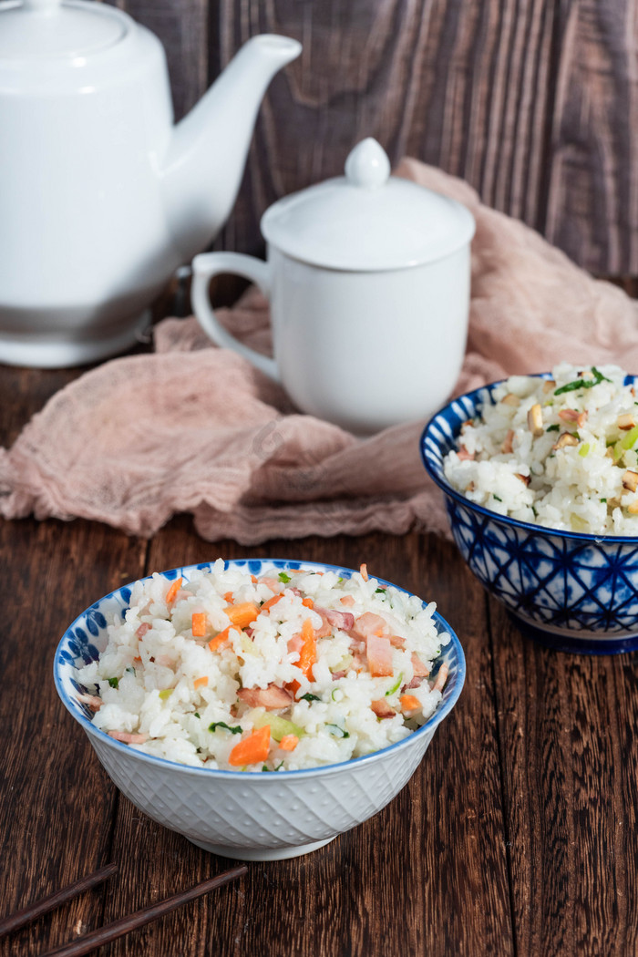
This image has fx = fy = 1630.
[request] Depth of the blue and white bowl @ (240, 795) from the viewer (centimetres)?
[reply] 45 cm
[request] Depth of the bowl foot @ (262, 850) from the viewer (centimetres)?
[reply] 48 cm
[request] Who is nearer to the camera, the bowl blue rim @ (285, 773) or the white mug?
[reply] the bowl blue rim
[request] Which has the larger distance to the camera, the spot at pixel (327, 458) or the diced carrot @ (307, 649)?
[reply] the spot at pixel (327, 458)
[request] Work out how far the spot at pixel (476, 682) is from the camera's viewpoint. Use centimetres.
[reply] 57 cm
